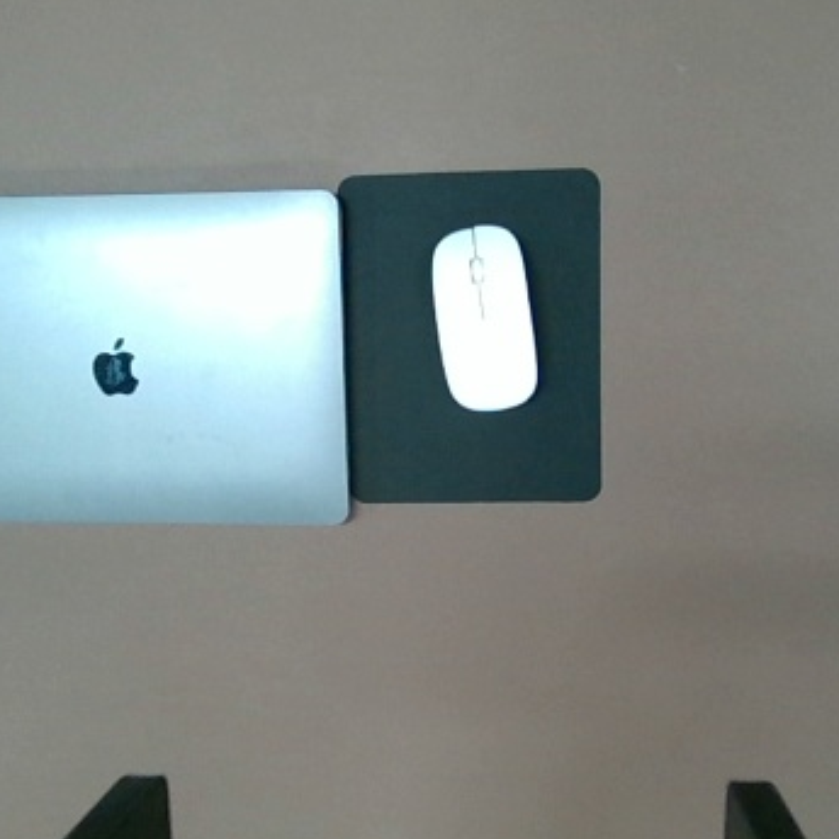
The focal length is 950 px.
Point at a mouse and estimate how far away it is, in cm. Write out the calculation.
Location: (485, 327)
Opposite edges: (471, 226), (496, 409)
Size in the image = √((496 − 471)² + (409 − 226)²) = 185 px
Real size ≈ 11.3 cm
Depth = focal length × real size / size in the image = 950 × 11.3 / 185 = 58.0 cm
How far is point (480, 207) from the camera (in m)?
0.59
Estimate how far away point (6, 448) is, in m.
0.63
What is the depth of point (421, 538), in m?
0.62
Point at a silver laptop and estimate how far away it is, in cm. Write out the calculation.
Location: (117, 358)
Opposite edges: (110, 195), (117, 521)
Size in the image = √((117 − 110)² + (521 − 195)²) = 326 px
Real size ≈ 21.1 cm
Depth = focal length × real size / size in the image = 950 × 21.1 / 326 = 61.5 cm
